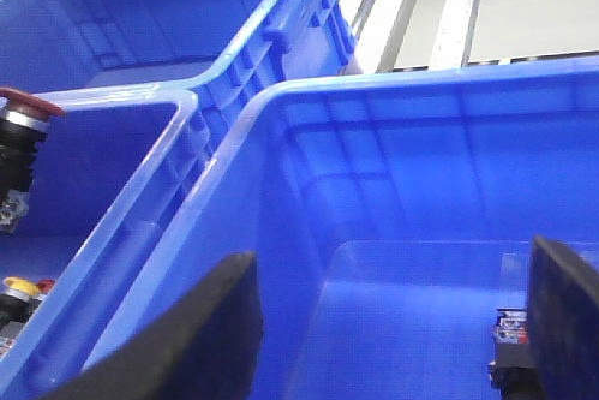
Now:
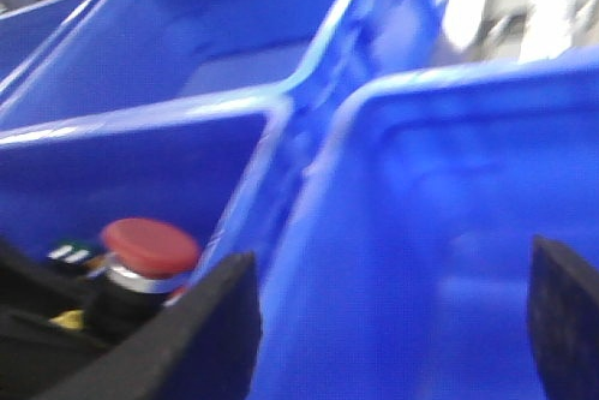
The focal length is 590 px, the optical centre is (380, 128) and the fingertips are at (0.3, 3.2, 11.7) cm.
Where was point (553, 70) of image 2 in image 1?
[442, 80]
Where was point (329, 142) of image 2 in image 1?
[233, 130]
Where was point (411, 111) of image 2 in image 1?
[315, 111]
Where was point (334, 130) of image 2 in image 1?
[239, 120]
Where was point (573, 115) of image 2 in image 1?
[454, 126]
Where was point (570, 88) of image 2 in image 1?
[454, 99]
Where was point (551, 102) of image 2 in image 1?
[437, 111]
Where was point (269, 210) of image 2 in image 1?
[164, 194]
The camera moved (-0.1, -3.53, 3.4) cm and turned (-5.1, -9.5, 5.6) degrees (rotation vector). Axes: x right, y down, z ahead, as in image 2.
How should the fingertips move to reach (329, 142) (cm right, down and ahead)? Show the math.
Match in image 1: (233, 130)
Lens distortion: small
Without the rotation = (233, 130) rotated by (5.1, 9.5, -5.6) degrees = (332, 87)
Disparity in y = 87 - 142 = -55 px
Pixels from centre = 87 - 128 = -41 px
Depth = (focal length * move down - pixels from centre * move ahead) / disparity = (590 * (-3.53) - (-41) * 3.4) / (-55) = (-2082.7 - (-139.4)) / (-55) = -1943.3 / (-55) = 35.3 cm
Right of the camera = (x - centre x) * depth / focal length = (329 - 380) * 35.3 / 590 = -3.1 cm
Down from the camera = (y - centre y) * depth / focal length = (142 - 128) * 35.3 / 590 = 0.8 cm
Offset = (right, down, depth) - fingertips = (-3.1, 0.8, 35.3) - (0.3, 3.2, 11.7) = (-3.4, -2.4, 23.6) cm
Would the fingertips close on that exact spot? no
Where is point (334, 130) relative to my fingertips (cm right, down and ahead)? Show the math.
Match in image 1: (239, 120)
Lens distortion: small
Without the rotation = (239, 120) rotated by (5.1, 9.5, -5.6) degrees = (336, 77)
Disparity in y = 77 - 130 = -53 px
Pixels from centre = 77 - 128 = -51 px
Depth = (focal length * move down - pixels from centre * move ahead) / disparity = (590 * (-3.53) - (-51) * 3.4) / (-53) = (-2082.7 - (-173.4)) / (-53) = -1909.3 / (-53) = 36.0 cm
Right of the camera = (x - centre x) * depth / focal length = (334 - 380) * 36.0 / 590 = -2.8 cm
Down from the camera = (y - centre y) * depth / focal length = (130 - 128) * 36.0 / 590 = 0.1 cm
Offset = (right, down, depth) - fingertips = (-2.8, 0.1, 36.0) - (0.3, 3.2, 11.7) = (-3.1, -3.1, 24.3) cm
Would the fingertips close on that exact spot? no
